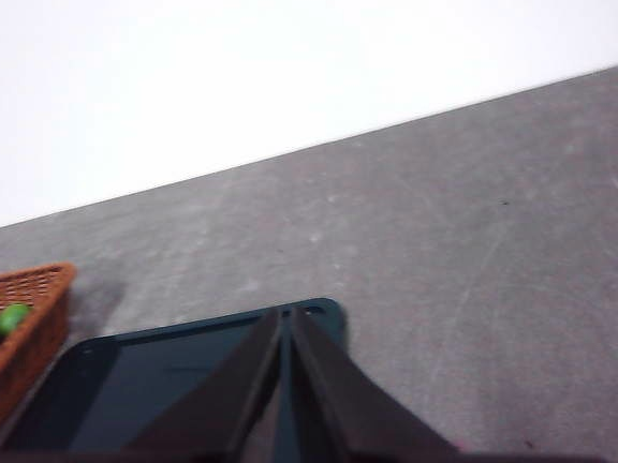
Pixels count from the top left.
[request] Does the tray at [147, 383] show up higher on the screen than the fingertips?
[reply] no
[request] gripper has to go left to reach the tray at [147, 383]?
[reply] yes
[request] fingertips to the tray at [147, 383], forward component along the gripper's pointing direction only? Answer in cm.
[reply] 20.8
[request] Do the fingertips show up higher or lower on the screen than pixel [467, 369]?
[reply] higher
